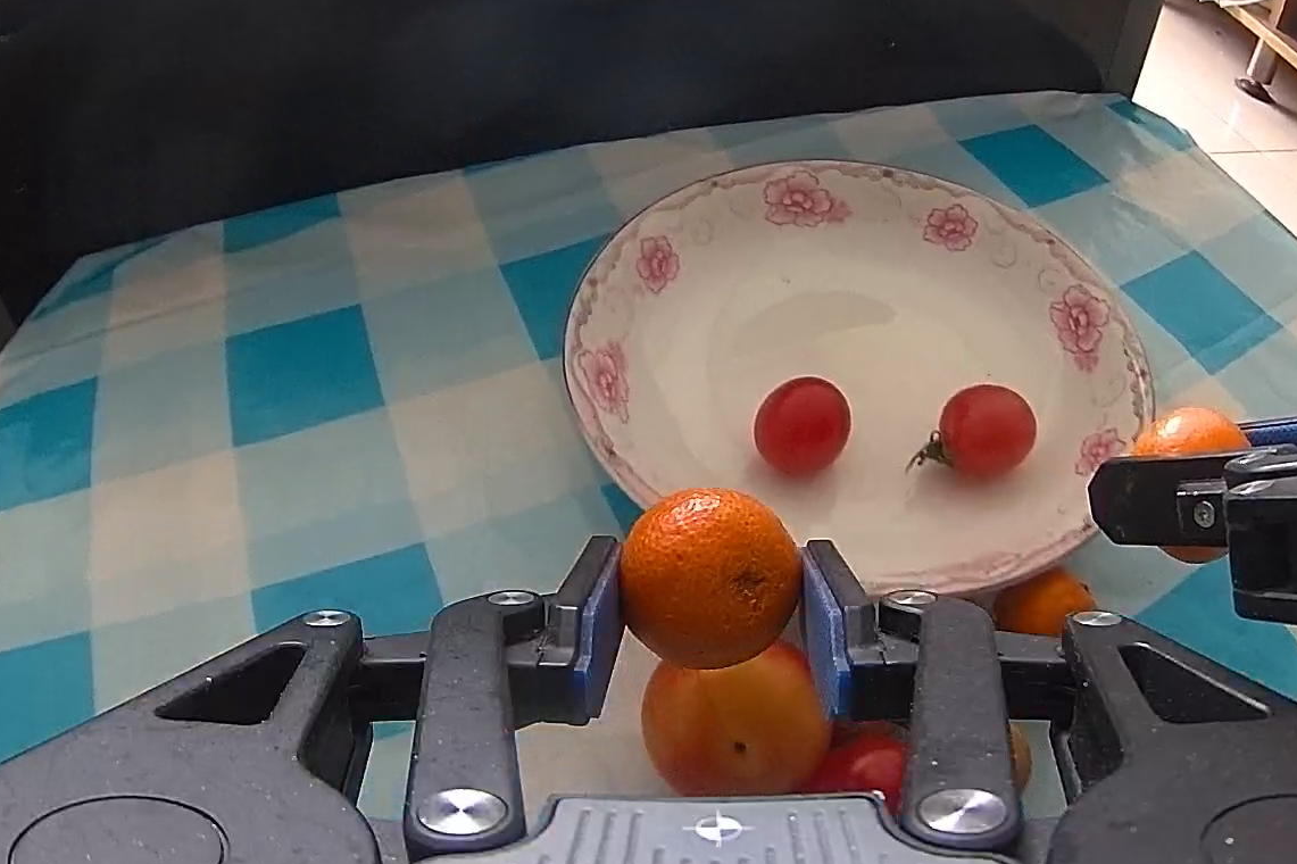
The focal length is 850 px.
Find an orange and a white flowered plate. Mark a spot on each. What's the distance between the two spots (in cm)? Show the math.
Orange: at (709, 568), depth ~ 13.3 cm
White flowered plate: at (899, 287), depth ~ 30.7 cm
Offset across the image ~ 9.1 cm
Depth offset = 30.7 - 13.3 = 17.4 cm
Distance = sqrt(offset across the image**2 + depth offset**2) = sqrt(9.1**2 + 17.4**2) = 19.6 cm
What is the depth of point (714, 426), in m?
0.261
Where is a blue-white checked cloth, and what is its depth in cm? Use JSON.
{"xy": [242, 424], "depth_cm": 25.7}
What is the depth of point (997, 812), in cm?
6.1
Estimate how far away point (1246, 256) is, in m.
0.335
